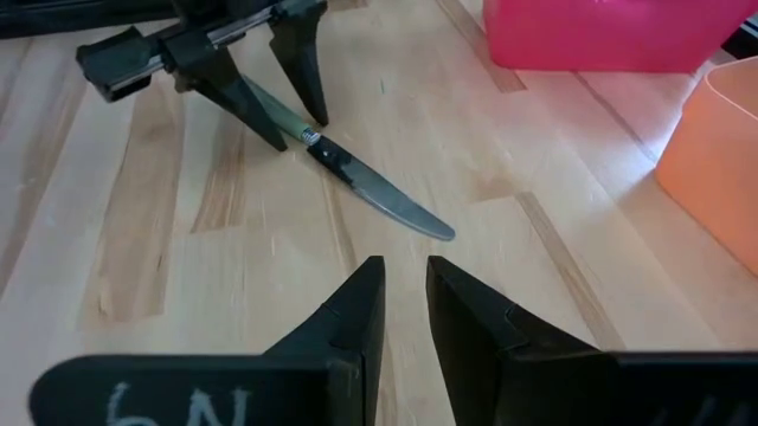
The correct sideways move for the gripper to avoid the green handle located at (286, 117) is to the right.
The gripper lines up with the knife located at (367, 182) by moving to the left.
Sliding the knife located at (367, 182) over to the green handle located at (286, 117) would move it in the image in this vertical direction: up.
